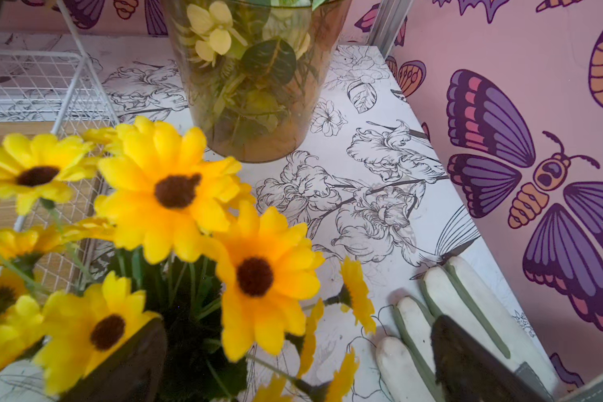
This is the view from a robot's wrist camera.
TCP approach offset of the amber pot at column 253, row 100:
18.0 cm
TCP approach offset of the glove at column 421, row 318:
9.6 cm
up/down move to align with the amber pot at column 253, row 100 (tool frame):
up: 3.9 cm
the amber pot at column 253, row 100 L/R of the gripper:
left
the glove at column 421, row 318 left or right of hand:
right
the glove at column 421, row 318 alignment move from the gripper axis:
right: 10.3 cm; down: 11.6 cm
